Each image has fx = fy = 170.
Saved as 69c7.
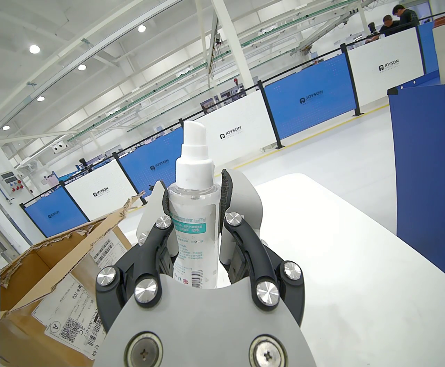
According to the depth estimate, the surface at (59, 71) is 12 ft from the camera.
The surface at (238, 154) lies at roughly 10 ft from the camera.
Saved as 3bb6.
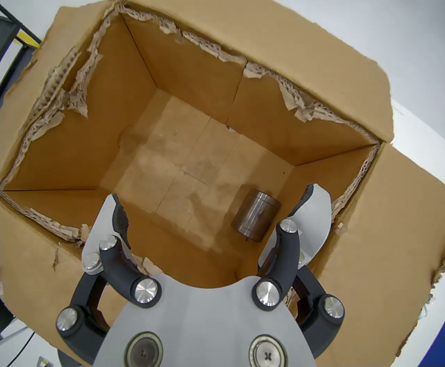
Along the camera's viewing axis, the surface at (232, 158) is 1 ft out.
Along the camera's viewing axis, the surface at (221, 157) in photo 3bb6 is 1 ft out.
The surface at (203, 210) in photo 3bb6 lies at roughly 1 ft from the camera.
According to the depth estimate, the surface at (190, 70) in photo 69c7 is 16 ft from the camera.
